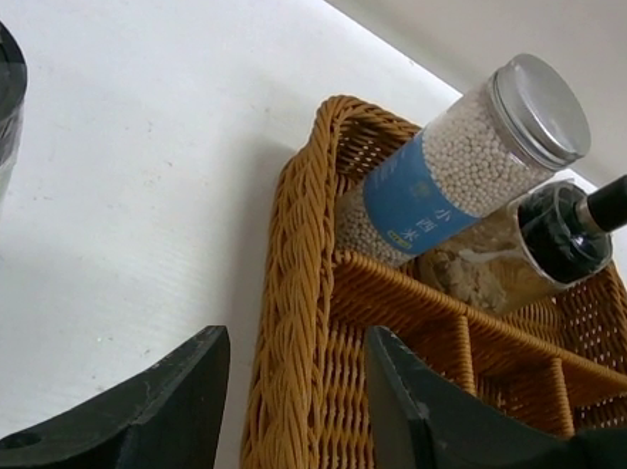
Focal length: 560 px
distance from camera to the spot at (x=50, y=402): 225 millimetres
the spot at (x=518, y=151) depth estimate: 256 millimetres
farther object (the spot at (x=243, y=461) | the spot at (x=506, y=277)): the spot at (x=506, y=277)
